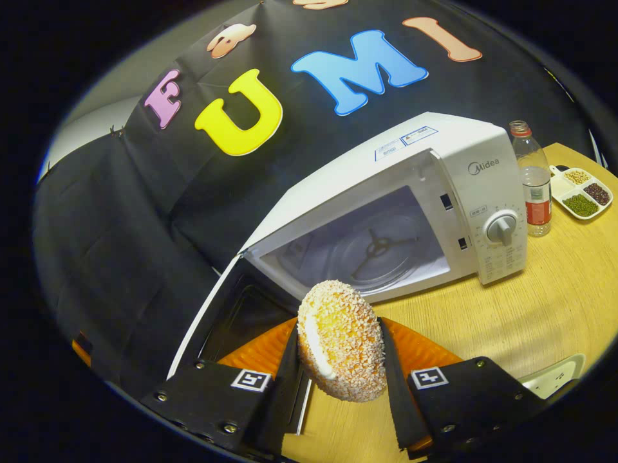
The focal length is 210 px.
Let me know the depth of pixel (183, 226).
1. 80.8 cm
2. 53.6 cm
1
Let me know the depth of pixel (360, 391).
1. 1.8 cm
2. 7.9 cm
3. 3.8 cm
2
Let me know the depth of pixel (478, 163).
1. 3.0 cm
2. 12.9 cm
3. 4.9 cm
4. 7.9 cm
2
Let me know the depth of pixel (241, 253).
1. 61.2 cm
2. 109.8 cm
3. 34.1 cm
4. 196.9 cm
3
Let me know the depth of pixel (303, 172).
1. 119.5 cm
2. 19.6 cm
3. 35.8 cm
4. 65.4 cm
4
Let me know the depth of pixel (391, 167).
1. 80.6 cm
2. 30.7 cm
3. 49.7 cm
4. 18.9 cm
4
